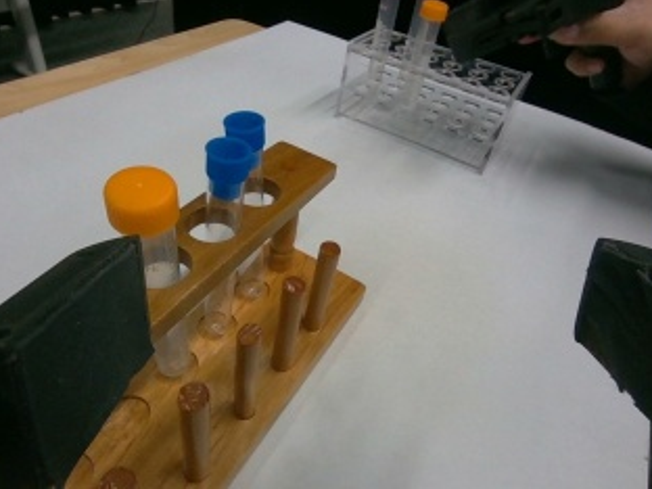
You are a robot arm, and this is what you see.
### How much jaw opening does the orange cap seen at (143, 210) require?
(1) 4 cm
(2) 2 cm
2

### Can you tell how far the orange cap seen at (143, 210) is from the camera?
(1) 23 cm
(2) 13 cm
2

